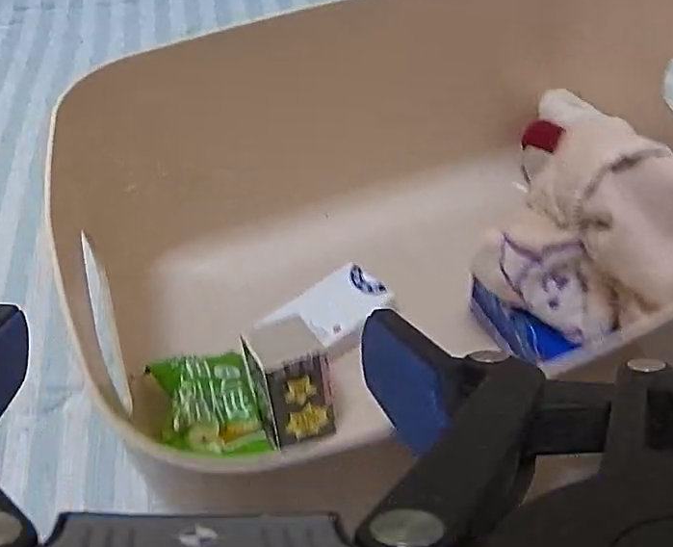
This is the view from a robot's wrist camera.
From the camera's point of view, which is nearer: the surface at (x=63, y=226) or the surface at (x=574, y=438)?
The surface at (x=574, y=438).
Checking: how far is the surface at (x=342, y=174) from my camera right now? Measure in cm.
36.2 centimeters.
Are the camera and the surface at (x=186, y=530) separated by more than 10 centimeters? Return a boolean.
False
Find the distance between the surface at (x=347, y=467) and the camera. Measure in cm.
16.0 centimeters.
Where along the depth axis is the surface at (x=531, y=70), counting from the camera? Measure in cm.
36.8 centimeters.
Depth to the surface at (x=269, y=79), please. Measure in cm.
31.4 centimeters.
